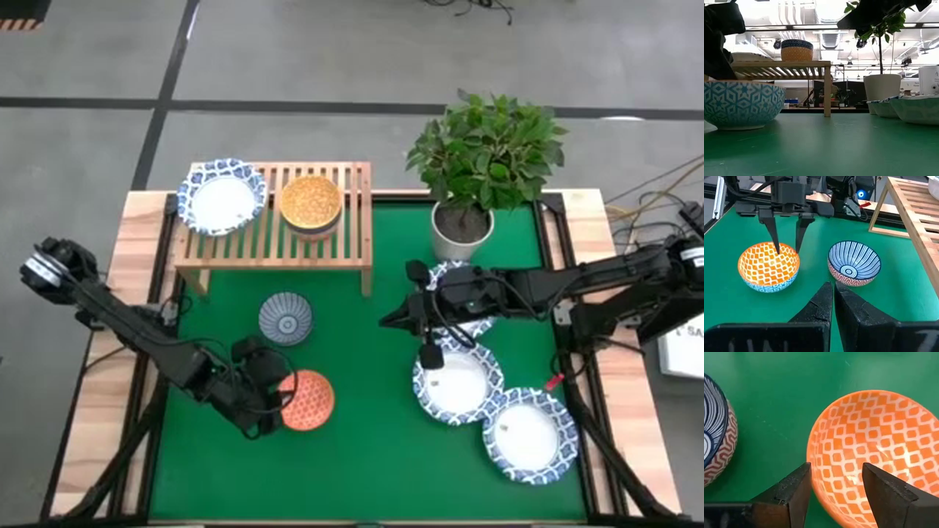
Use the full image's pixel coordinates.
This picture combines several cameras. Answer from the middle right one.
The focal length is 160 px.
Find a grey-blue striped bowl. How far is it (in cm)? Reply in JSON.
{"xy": [854, 264], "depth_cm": 40.1}
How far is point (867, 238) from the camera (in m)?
0.503
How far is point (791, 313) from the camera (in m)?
0.308
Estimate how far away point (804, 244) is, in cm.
44.9
